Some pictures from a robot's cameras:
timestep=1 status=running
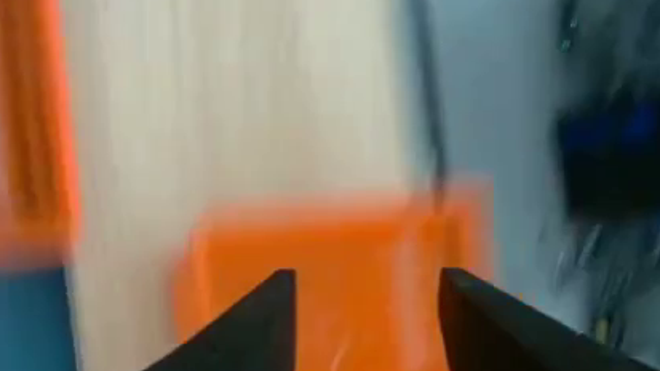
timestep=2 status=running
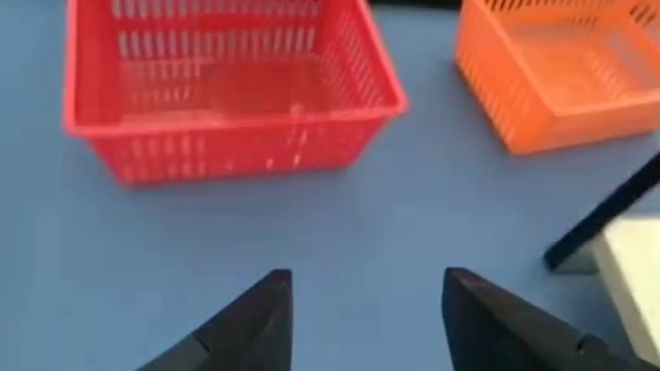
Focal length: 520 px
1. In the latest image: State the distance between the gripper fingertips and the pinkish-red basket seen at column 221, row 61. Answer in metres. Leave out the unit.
0.230
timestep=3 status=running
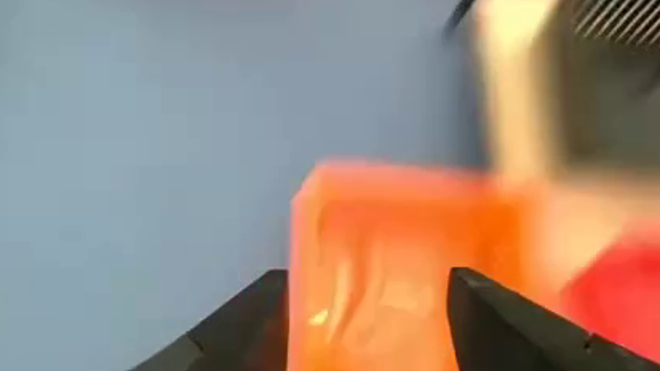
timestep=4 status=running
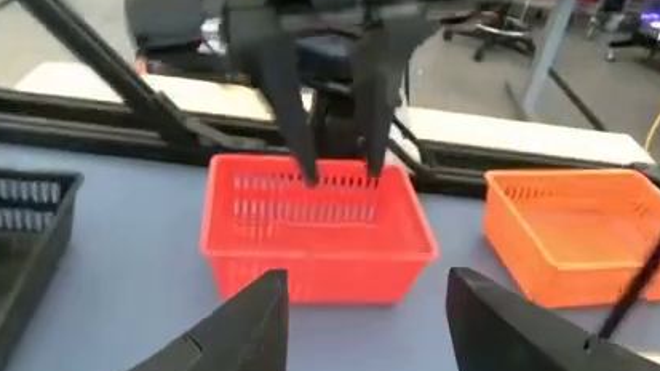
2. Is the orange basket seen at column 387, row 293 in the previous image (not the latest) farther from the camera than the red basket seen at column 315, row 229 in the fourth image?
No
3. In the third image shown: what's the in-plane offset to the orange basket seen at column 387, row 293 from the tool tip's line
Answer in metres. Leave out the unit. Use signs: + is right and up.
[0.026, -0.087]
